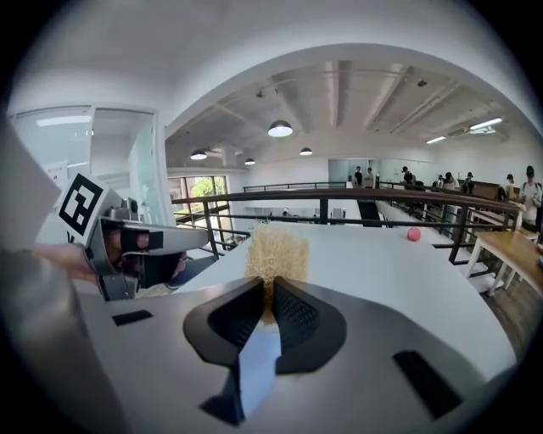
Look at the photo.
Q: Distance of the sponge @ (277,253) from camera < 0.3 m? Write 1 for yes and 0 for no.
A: 1
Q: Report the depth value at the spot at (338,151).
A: Approximately 5.30 m
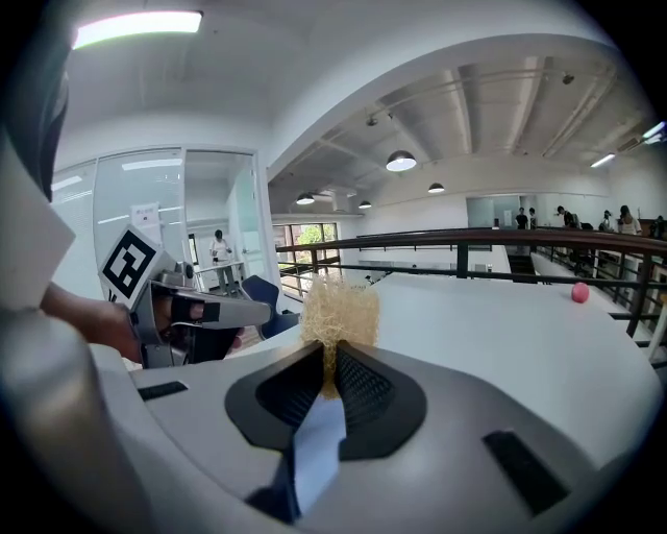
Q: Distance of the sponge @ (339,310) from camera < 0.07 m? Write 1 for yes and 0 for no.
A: 0
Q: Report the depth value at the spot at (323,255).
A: Approximately 7.45 m
